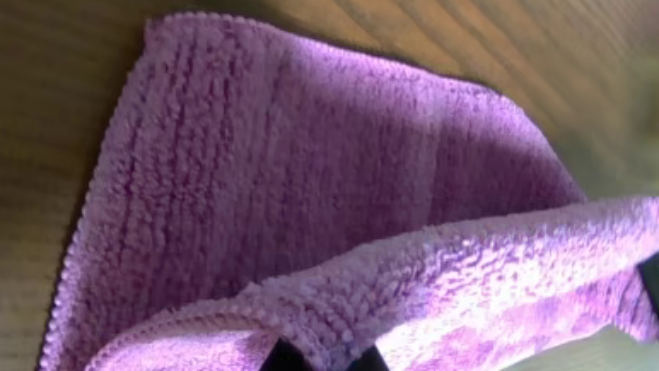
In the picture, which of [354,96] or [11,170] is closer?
[11,170]

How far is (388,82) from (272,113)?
1.92 inches

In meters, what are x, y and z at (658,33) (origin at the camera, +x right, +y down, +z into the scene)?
(0.233, -0.108, 0.388)

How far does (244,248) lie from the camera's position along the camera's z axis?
14.7cm

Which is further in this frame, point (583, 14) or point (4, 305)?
point (583, 14)

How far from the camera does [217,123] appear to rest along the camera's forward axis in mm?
135

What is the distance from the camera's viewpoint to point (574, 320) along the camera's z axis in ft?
0.884

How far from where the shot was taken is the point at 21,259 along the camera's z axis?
0.373ft

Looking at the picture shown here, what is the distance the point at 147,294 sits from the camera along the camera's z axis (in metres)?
0.129

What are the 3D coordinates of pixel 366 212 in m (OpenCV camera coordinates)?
(0.012, 0.008, 0.178)

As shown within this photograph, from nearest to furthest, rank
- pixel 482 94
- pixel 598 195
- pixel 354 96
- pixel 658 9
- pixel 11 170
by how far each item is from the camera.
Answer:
pixel 11 170
pixel 354 96
pixel 482 94
pixel 598 195
pixel 658 9

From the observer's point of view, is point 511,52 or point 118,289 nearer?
point 118,289

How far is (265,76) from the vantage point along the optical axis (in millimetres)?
144

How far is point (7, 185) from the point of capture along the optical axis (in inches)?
4.30

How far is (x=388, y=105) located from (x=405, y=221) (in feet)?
0.133

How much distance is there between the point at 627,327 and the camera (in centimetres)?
27.5

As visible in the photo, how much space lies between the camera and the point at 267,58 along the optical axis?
0.144m

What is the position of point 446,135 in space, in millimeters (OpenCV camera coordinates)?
(43, -18, 203)

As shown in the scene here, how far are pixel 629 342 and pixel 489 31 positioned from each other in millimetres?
345

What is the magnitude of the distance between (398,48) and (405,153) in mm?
36

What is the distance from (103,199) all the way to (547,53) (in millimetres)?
225

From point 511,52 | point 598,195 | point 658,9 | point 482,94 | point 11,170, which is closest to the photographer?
point 11,170
